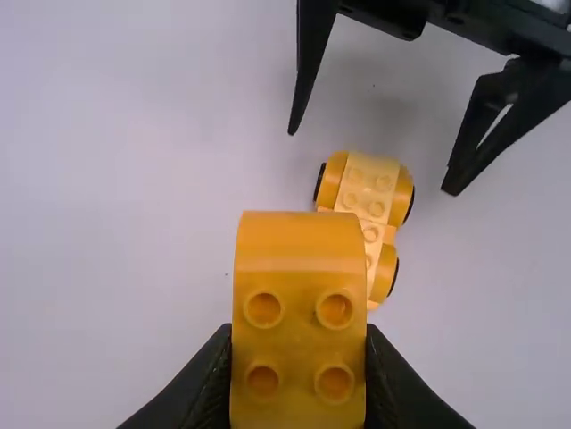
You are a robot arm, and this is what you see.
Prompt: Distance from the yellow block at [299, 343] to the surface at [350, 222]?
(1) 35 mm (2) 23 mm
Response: 1

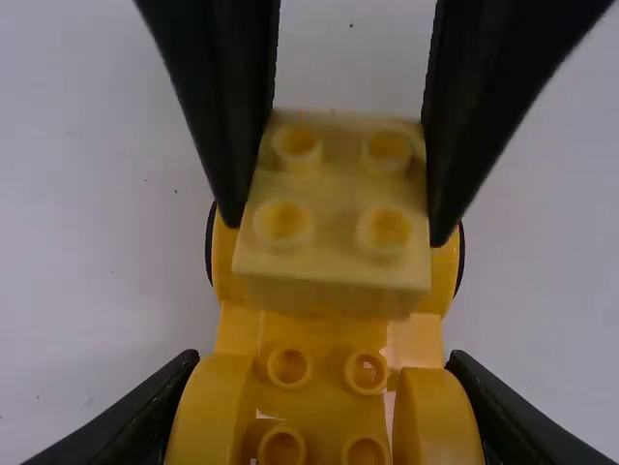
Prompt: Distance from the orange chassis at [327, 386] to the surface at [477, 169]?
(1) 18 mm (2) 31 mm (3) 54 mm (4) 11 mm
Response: 3

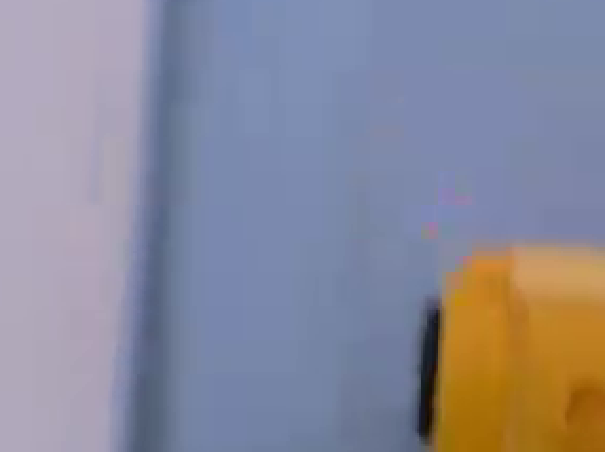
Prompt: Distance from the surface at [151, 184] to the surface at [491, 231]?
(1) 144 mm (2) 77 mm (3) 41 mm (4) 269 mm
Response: 2

